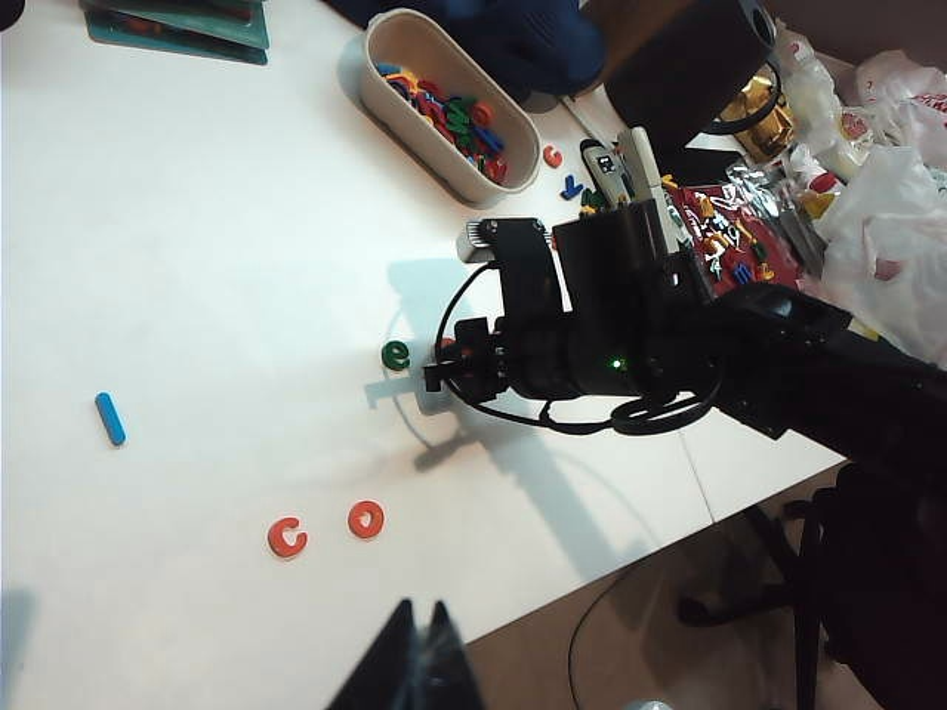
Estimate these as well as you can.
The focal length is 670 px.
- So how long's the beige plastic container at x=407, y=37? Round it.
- 19 cm
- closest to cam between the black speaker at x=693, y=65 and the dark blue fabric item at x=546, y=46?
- The dark blue fabric item
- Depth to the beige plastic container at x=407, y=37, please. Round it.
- 62 cm
